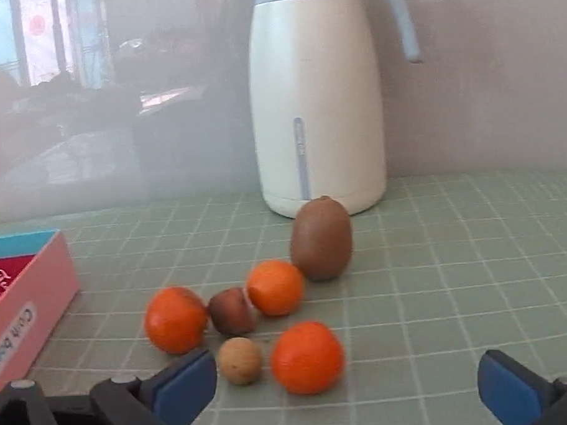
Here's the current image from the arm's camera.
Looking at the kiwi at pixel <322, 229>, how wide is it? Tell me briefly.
The kiwi at pixel <322, 229> is roughly 1.7 inches across.
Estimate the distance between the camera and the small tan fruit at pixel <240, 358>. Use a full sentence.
The depth at the small tan fruit at pixel <240, 358> is 9.6 inches.
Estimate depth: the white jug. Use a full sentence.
The white jug appears at a camera distance of 14.9 inches.
